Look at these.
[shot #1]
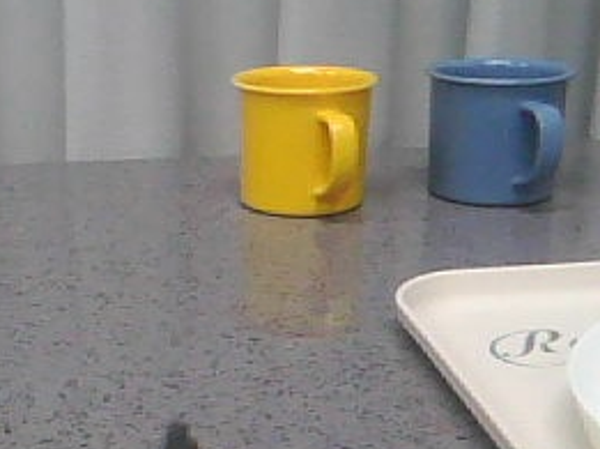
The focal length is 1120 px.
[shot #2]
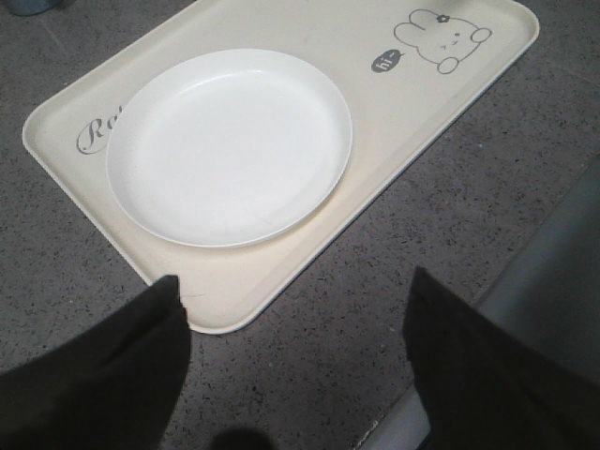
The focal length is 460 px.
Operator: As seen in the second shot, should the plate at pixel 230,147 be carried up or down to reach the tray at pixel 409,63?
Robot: up
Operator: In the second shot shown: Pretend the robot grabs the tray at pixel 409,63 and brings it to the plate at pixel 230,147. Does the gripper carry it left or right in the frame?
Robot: left
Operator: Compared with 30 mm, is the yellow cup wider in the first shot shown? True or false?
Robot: true
